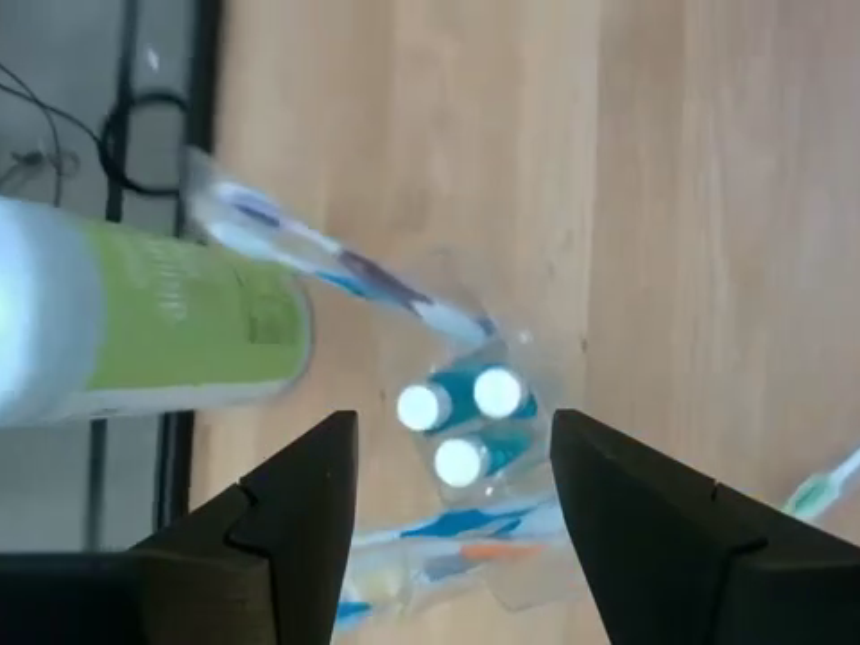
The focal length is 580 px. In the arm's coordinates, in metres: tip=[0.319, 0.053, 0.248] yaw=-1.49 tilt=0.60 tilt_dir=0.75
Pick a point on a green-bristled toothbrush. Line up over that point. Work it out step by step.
Green-bristled toothbrush: at (826, 486)
Going straight down, the gripper lands at: (587, 403)
Offset right in the image: about 0.114 m
Offset up in the image: about -0.040 m
Image right, in the arm's axes = (cos(yaw), sin(yaw)) = (cos(-1.49), sin(-1.49)) = (0.081, -0.997)
Image up, in the arm's axes = (-sin(yaw), cos(yaw)) = (0.997, 0.081)
Move = offset right * image right + offset up * image up = 0.114 * (0.081, -0.997) + (-0.040) * (0.997, 0.081) = (-0.031, -0.117) m
Target = tip + move = (0.319, 0.053) + (-0.031, -0.117) = (0.288, -0.064) m
Distance to move = sqrt((-0.031)^2 + (-0.117)^2) = 0.121 m
Already lined up (within 0.02 m)? 0.121 >= 0.02, so no
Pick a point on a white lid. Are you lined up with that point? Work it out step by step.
White lid: at (459, 466)
Going straight down, the gripper lands at: (587, 403)
Offset right in the image: about -0.049 m
Offset up in the image: about -0.028 m
Image right, in the arm's axes = (cos(yaw), sin(yaw)) = (cos(-1.49), sin(-1.49)) = (0.081, -0.997)
Image up, in the arm's axes = (-sin(yaw), cos(yaw)) = (0.997, 0.081)
Move = offset right * image right + offset up * image up = -0.049 * (0.081, -0.997) + (-0.028) * (0.997, 0.081) = (-0.032, 0.047) m
Target = tip + move = (0.319, 0.053) + (-0.032, 0.047) = (0.287, 0.100) m
Distance to move = sqrt((-0.032)^2 + 0.047^2) = 0.057 m
Lined up (within 0.02 m)? 0.057 >= 0.02, so no
